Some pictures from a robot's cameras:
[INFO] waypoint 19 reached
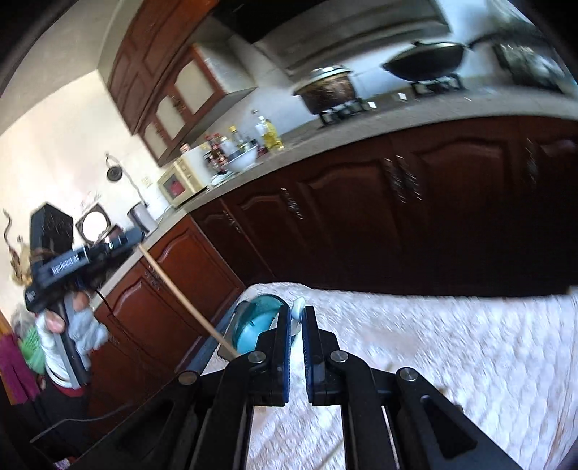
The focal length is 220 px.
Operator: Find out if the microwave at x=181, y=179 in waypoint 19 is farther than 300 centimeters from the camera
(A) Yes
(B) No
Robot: B
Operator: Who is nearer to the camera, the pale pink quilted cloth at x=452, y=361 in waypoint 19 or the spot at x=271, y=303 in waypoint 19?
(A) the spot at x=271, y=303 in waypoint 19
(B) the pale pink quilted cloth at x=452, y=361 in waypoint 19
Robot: B
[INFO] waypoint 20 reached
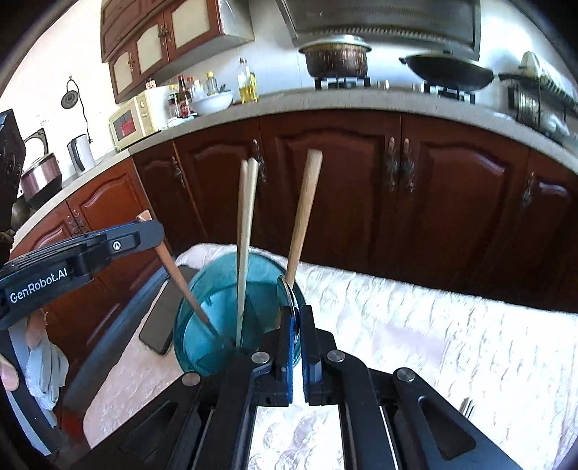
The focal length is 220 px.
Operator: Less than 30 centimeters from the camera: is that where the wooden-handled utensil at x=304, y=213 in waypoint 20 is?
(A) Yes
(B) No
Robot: A
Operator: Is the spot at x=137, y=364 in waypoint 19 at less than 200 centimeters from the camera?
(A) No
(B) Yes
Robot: B
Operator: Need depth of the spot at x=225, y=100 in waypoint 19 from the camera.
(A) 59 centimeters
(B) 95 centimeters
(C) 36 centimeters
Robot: B
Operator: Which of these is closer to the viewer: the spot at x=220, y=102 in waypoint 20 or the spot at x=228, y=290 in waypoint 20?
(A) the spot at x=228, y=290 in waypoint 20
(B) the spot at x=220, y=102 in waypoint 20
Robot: A
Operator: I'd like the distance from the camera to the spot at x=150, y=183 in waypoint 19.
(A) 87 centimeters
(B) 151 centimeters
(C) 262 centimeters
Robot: B
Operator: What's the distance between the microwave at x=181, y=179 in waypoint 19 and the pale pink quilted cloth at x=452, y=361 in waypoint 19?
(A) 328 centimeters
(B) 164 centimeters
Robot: B
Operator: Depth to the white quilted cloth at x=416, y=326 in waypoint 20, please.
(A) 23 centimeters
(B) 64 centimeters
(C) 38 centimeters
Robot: A
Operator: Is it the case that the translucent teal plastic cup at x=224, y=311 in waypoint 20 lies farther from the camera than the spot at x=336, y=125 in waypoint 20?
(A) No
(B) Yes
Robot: A
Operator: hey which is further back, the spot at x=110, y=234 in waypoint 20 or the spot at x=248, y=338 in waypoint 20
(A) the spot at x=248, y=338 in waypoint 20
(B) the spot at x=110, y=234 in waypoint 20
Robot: A
